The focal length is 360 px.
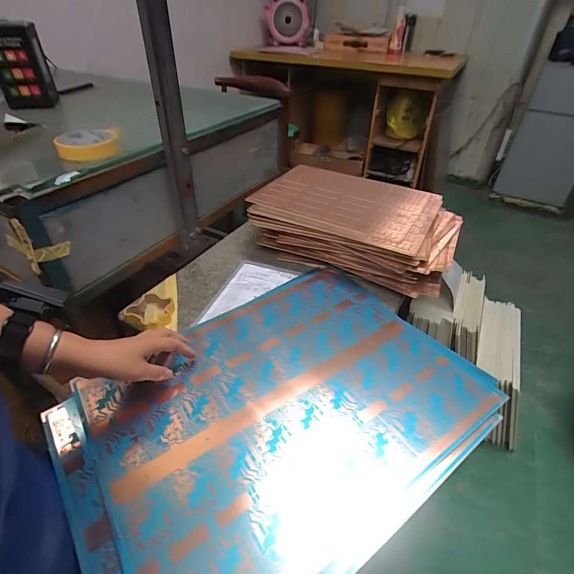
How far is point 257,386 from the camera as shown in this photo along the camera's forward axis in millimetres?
512

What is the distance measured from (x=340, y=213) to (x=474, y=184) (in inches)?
75.35

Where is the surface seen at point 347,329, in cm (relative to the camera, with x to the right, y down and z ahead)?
(10.1, 7.1, 60.5)

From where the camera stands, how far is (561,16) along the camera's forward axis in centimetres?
197.6

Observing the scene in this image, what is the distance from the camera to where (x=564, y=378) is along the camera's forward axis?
1182 mm

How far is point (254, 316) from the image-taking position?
621 millimetres

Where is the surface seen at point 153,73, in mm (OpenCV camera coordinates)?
(-200, -318, 537)

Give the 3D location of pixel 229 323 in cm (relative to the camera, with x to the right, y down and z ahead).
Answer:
(-9.7, 6.1, 60.5)

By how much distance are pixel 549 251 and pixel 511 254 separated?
8.52 inches

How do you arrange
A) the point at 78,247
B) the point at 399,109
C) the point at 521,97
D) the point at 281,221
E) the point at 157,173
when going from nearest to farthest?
the point at 78,247, the point at 157,173, the point at 281,221, the point at 399,109, the point at 521,97

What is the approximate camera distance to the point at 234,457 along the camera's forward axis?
1.427 ft

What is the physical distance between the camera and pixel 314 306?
2.131 ft

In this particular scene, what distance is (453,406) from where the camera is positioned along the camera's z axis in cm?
48.9

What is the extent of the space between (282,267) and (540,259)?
4.691 feet

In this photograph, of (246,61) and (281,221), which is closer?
(281,221)

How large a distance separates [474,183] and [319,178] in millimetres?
1802

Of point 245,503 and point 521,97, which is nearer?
point 245,503

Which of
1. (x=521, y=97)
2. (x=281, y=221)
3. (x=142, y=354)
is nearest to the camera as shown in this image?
(x=142, y=354)

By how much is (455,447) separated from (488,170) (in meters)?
2.352

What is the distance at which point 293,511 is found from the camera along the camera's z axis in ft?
1.281

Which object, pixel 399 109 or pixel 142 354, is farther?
pixel 399 109

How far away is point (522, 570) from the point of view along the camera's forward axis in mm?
777

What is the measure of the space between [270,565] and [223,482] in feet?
0.323
